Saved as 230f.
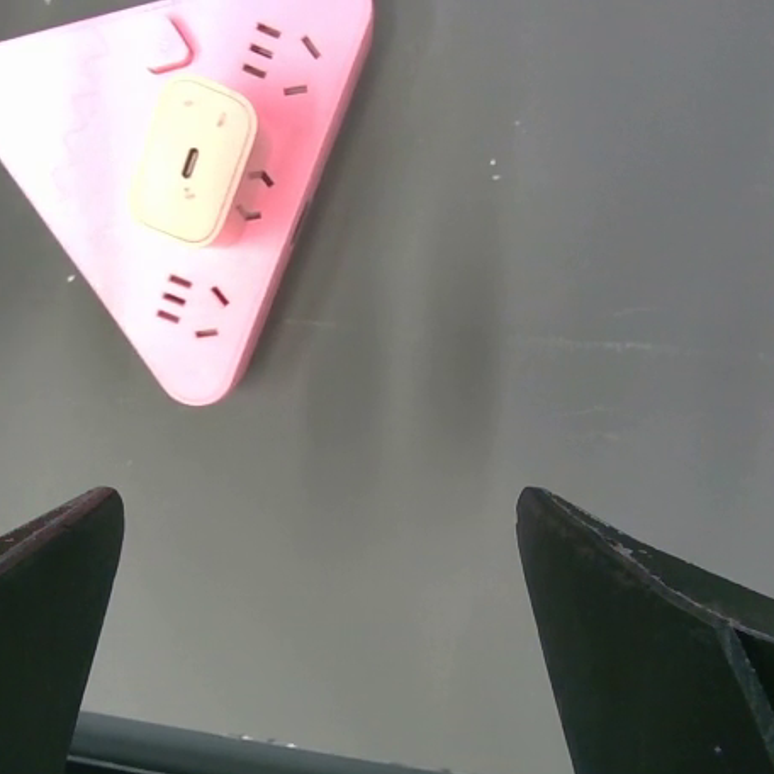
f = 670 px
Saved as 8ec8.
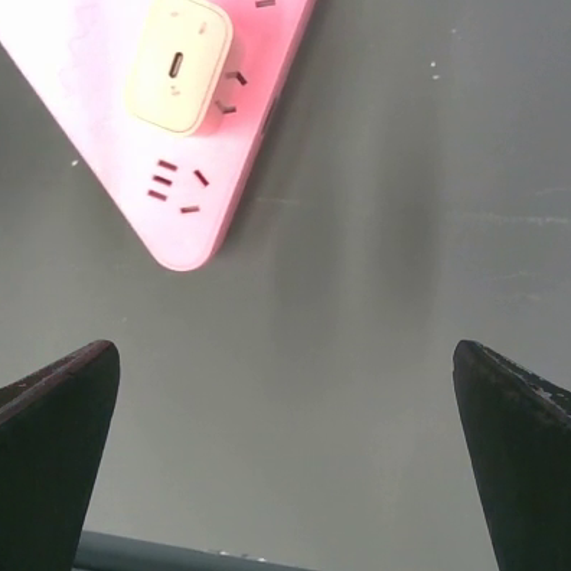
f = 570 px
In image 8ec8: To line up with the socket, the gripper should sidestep left.
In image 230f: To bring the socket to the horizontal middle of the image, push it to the right.
